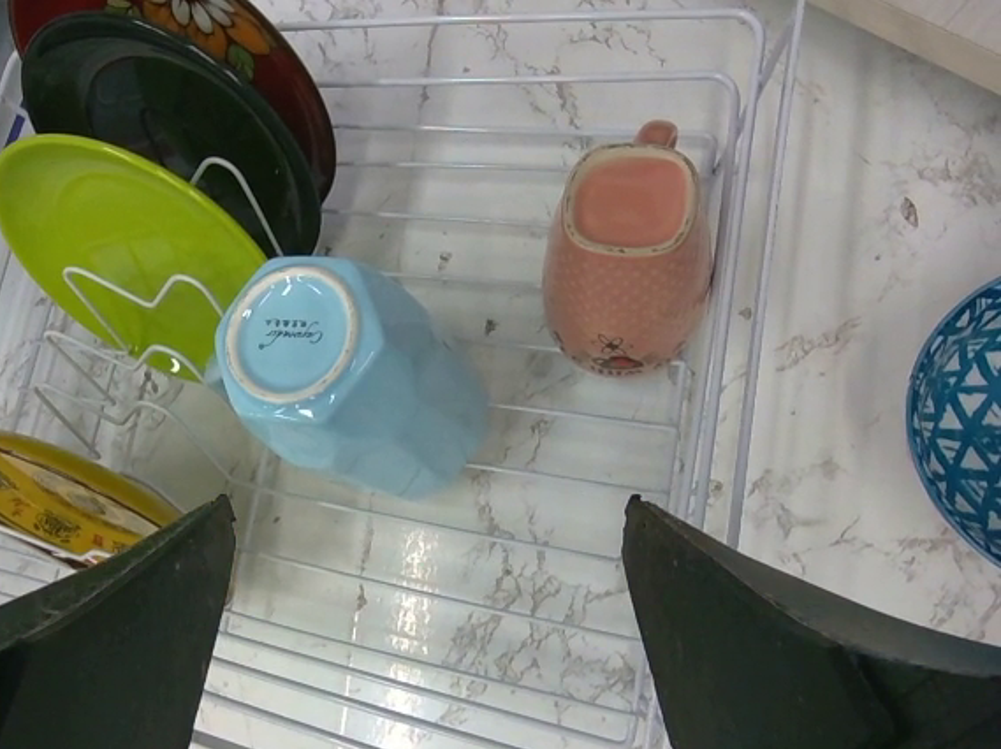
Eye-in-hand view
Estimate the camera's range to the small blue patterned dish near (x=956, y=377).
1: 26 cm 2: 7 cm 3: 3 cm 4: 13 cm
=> 1: 26 cm
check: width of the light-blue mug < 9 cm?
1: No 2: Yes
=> 2: Yes
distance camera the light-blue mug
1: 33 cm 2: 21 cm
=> 2: 21 cm
